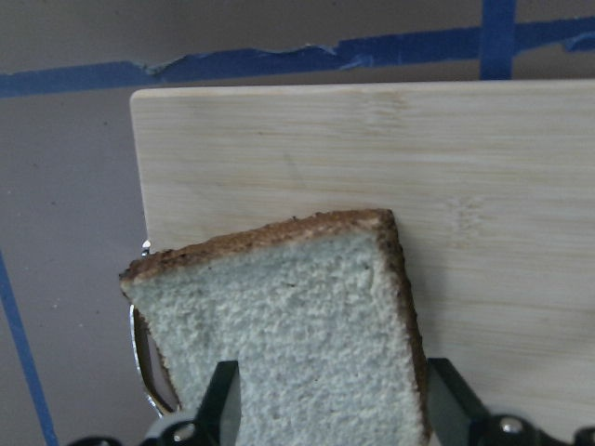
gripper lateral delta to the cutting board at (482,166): 0.052m right.
